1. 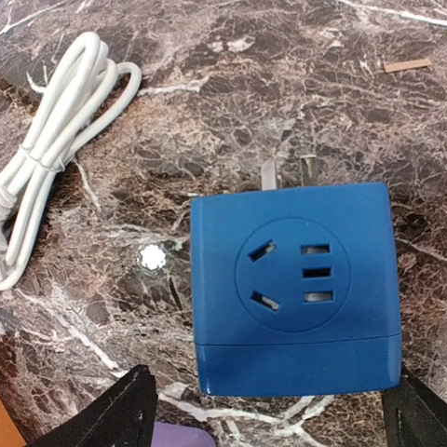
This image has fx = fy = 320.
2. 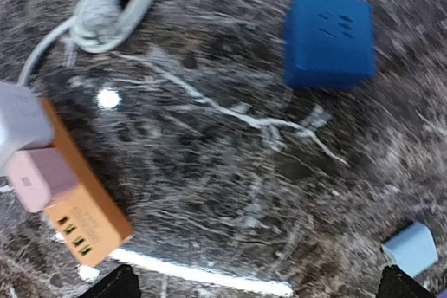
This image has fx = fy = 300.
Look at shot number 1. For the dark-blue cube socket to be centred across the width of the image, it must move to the left.
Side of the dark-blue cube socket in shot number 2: right.
